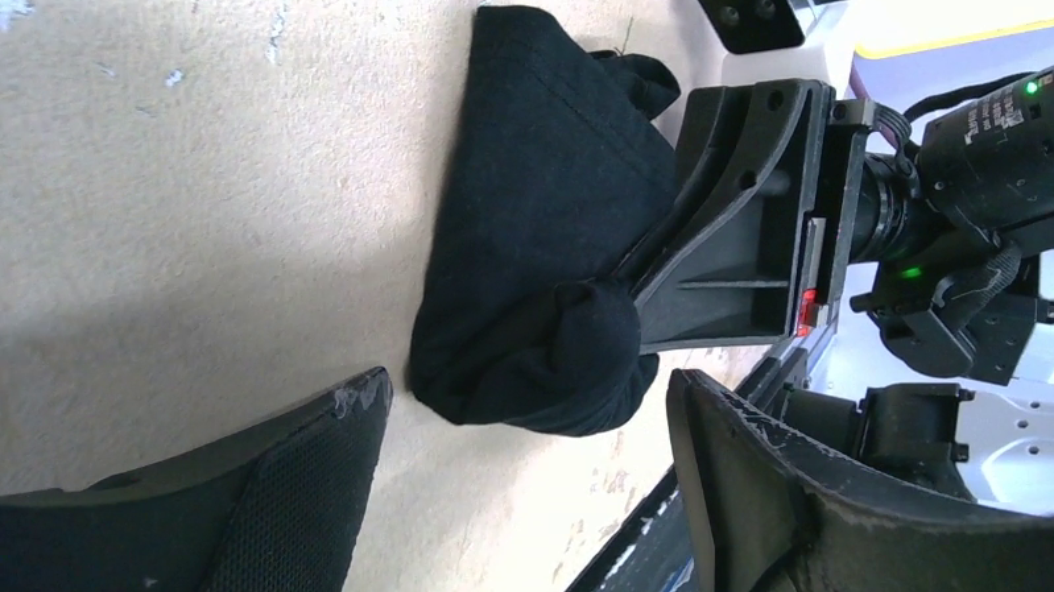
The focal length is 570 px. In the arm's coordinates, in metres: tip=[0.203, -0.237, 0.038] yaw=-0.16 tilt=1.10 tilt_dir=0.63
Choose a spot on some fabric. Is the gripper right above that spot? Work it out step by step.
Fabric: pixel (525, 360)
Where the gripper would land: (467, 365)
Offset right in the image ≈ 0.012 m
Offset up in the image ≈ 0.001 m
Image right, in the arm's axes = (cos(yaw), sin(yaw)) = (cos(-0.16), sin(-0.16)) = (0.987, -0.159)
Image up, in the arm's axes = (-sin(yaw), cos(yaw)) = (0.159, 0.987)
Move = offset right · image right + offset up · image up = 0.012 · (0.987, -0.159) + 0.001 · (0.159, 0.987) = (0.012, -0.001) m
Target = tip + move = (0.203, -0.237) + (0.012, -0.001) = (0.215, -0.238) m
Distance to move = √(0.012² + (-0.001)²) = 0.012 m
Lined up (within 0.02 m)? 0.012 < 0.02, so yes
